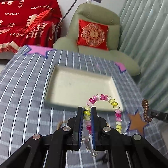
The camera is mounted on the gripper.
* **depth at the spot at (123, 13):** 1.336m
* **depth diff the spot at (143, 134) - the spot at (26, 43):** -0.533m
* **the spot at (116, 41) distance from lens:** 1.339m
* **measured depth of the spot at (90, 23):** 1.098m
